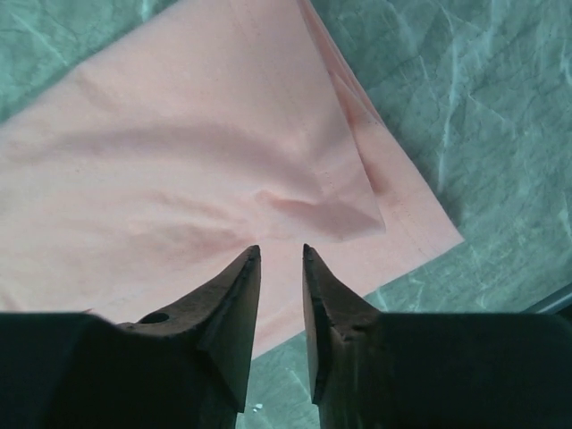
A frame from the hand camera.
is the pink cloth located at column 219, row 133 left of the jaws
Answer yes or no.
Yes.
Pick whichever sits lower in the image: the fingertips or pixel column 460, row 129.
The fingertips.
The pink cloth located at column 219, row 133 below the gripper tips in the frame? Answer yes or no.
No.
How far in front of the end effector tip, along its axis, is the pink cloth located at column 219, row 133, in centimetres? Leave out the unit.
6.7
